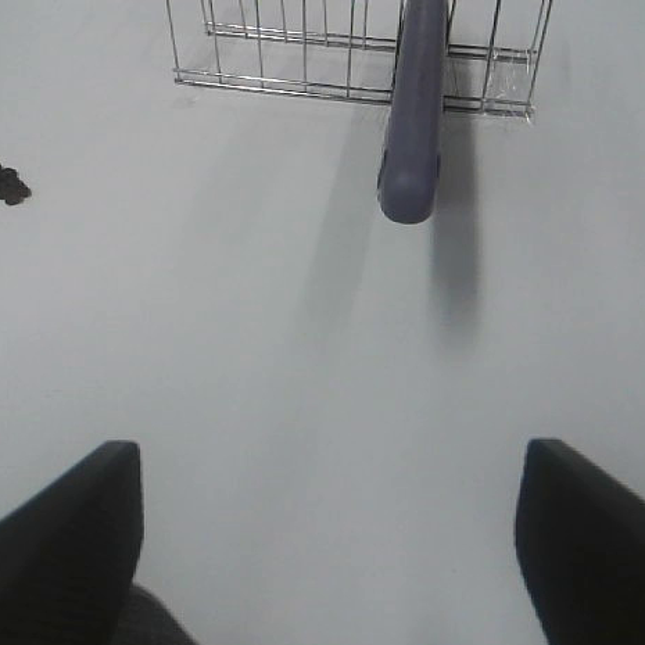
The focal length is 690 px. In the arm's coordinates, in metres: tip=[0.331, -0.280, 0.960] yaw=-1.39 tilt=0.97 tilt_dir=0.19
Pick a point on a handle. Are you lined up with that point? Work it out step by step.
Handle: at (409, 162)
Spot straight below the gripper: below the picture
Offset right in the picture ≈ 0.039 m
Offset up in the picture ≈ 0.187 m
Picture right, in the arm's axes = (cos(yaw), sin(yaw)) = (cos(-1.39), sin(-1.39)) = (0.180, -0.984)
Picture up, in the arm's axes = (-sin(yaw), cos(yaw)) = (0.984, 0.180)
Move = offset right × picture right + offset up × picture up = 0.039 × (0.180, -0.984) + 0.187 × (0.984, 0.180) = (0.191, -0.005) m
Target = tip + move = (0.331, -0.280) + (0.191, -0.005) = (0.522, -0.285) m
Length of the move = √(0.191² + (-0.005)²) = 0.191 m
Lined up (within 0.02 m)? 0.191 ≥ 0.02, so no
